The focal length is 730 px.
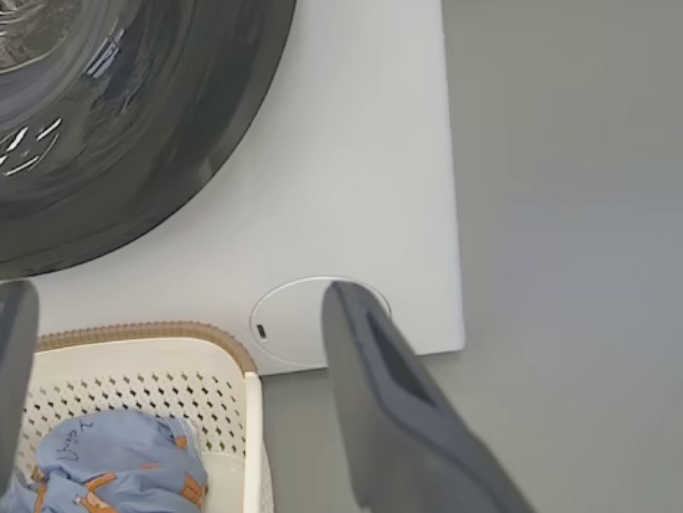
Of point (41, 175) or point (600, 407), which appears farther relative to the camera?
point (600, 407)

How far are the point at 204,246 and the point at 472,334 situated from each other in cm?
23.9

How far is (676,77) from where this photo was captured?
812 millimetres

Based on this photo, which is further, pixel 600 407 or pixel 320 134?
pixel 600 407

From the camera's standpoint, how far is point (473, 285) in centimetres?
65.5

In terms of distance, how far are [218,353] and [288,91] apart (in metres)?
0.192

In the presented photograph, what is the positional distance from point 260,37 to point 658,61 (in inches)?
24.40

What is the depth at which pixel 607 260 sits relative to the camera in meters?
0.655

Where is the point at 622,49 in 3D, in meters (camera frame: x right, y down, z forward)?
(0.298, -0.228, 0.862)

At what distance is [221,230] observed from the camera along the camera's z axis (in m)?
0.484

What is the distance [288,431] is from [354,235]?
0.576 feet

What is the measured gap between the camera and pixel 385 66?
40.7 centimetres

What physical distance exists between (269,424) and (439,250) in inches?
7.66

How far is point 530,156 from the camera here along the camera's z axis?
761 mm

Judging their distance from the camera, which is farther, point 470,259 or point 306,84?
point 470,259

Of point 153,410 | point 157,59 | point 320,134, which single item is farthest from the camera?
point 153,410

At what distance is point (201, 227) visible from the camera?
480mm

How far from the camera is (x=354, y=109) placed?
0.425 metres

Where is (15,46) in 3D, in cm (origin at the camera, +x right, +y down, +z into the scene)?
(-19.7, -12.9, 40.6)

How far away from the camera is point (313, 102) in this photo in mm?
420

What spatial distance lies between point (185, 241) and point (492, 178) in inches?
14.09

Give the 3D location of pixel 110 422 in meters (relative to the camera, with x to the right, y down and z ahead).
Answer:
(-0.168, 0.124, 0.525)

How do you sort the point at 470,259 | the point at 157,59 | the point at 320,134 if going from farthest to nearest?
the point at 470,259 > the point at 320,134 > the point at 157,59
